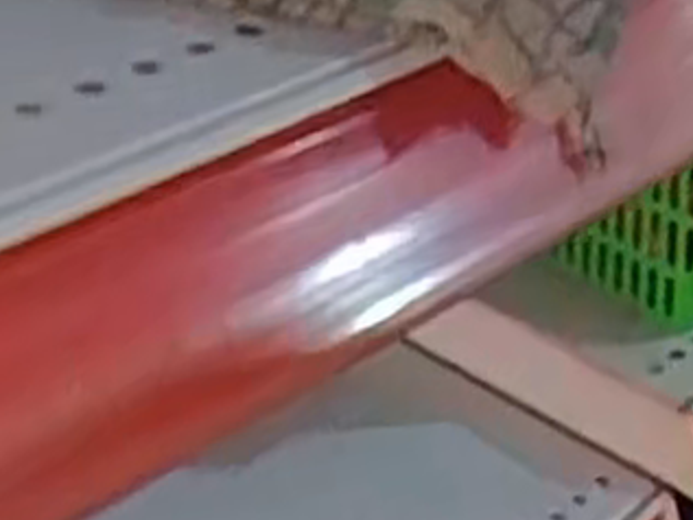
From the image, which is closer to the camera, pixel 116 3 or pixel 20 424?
pixel 20 424

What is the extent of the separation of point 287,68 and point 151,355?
0.204 ft

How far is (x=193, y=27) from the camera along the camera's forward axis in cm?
30.1

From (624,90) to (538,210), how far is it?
3.1 cm

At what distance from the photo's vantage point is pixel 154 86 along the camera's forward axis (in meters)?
0.280

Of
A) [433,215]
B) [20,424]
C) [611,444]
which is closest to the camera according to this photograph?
[20,424]

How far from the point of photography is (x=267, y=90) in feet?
0.931

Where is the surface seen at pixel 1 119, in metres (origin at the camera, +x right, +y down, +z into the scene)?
(-0.056, -0.023, 0.266)

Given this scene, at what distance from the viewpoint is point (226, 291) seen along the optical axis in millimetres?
267

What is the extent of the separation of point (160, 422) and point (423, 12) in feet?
0.291

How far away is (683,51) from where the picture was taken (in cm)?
33.4

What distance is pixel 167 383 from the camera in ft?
0.846

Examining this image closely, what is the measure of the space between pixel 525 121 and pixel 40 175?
0.327 ft

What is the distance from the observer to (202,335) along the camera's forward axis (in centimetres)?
26.4

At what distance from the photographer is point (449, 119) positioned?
0.992ft

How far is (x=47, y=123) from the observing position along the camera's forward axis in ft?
0.874

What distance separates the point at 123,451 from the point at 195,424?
1.4 centimetres

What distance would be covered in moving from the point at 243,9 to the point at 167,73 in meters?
0.026

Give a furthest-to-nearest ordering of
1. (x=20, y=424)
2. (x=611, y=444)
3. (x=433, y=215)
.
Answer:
(x=611, y=444) > (x=433, y=215) > (x=20, y=424)

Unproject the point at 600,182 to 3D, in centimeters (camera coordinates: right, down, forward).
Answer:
(4.9, -1.5, 32.4)

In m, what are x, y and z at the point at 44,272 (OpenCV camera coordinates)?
(-0.044, 0.002, 0.246)

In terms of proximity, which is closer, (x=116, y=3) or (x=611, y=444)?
(x=116, y=3)

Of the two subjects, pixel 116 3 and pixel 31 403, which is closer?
pixel 31 403
